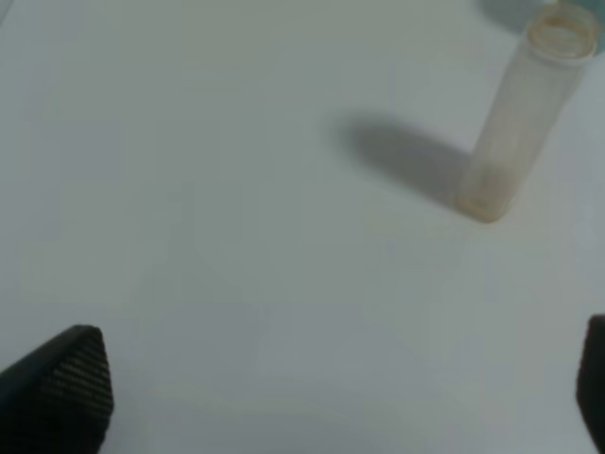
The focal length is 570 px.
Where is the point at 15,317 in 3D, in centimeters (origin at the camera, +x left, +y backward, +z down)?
(17.0, -34.5, 5.6)

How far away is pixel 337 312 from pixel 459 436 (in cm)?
9.5

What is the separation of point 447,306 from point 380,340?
48mm

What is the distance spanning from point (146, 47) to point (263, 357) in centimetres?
28.2

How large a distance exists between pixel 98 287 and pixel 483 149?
25.0cm

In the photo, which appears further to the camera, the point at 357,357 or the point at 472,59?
the point at 472,59

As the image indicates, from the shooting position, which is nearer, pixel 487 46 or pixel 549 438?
pixel 549 438

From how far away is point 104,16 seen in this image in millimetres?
496

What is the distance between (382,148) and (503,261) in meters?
0.12

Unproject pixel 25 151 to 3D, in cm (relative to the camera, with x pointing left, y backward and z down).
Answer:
(19.6, -41.3, -5.1)

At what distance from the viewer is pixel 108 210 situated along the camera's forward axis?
387 mm

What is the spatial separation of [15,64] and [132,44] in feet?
0.30

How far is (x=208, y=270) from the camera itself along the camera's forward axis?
1.192ft

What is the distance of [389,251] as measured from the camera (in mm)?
372

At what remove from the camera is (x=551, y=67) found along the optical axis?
0.956 feet

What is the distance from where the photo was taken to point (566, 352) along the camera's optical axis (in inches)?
13.28

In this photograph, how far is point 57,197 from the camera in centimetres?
39.2

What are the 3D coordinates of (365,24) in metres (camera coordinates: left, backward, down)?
(-0.054, -0.492, -0.170)

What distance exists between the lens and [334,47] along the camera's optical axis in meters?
0.47

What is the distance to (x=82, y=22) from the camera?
0.49 meters
